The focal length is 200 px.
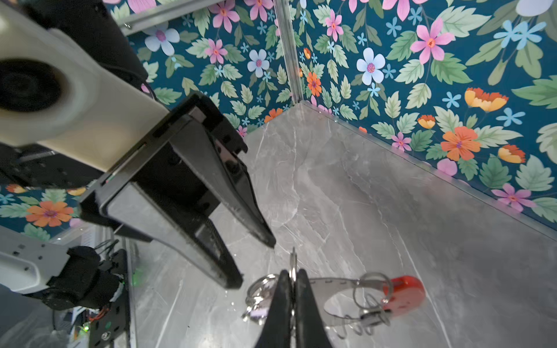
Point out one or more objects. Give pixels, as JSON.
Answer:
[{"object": "lavender tag", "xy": [257, 315]}, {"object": "small ring", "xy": [259, 285]}]

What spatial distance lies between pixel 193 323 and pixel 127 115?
1.385 ft

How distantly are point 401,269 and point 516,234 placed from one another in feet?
0.730

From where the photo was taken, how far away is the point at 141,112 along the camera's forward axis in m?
0.116

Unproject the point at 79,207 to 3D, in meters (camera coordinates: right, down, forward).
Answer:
(-0.124, 0.022, 0.114)

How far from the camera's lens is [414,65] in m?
0.433

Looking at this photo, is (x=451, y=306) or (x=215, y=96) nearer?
(x=451, y=306)

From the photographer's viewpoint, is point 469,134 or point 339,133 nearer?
point 469,134

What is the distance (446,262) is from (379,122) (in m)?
0.369

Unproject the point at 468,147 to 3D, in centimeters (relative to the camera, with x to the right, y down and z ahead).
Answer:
(38.1, -4.2, 42.2)

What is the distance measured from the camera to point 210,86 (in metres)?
0.663

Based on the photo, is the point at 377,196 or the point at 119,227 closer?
the point at 119,227

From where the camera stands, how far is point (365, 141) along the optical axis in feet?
1.972

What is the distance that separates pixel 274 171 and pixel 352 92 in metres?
0.337

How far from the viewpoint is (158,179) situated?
12.1 cm

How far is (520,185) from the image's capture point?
38.1 centimetres

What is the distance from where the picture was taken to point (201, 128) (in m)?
0.122

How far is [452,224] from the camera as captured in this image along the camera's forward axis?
0.398 meters
